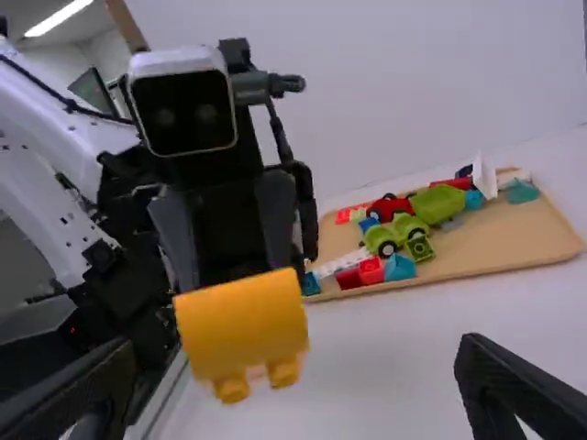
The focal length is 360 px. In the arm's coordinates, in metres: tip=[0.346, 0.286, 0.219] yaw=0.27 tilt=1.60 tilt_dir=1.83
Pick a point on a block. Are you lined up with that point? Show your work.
Block: pixel (243, 323)
Where the gripper would land if lowered vertically: (297, 356)
Error right in the image ≈ -0.010 m
Error up in the image ≈ 0.003 m
Image right, in the arm's axes = (cos(yaw), sin(yaw)) = (cos(0.27), sin(0.27)) = (0.964, 0.267)
Image up, in the arm's axes = (-sin(yaw), cos(yaw)) = (-0.267, 0.964)
Move = error right × image right + error up × image up = -0.010 × (0.964, 0.267) + 0.003 × (-0.267, 0.964) = (-0.010, 0.000) m
Goal = tip + move = (0.346, 0.286) + (-0.010, 0.000) = (0.336, 0.286) m
Distance to move = √((-0.010)² + 0.000²) = 0.010 m
Lined up (within 0.02 m)? 0.010 < 0.02, so yes
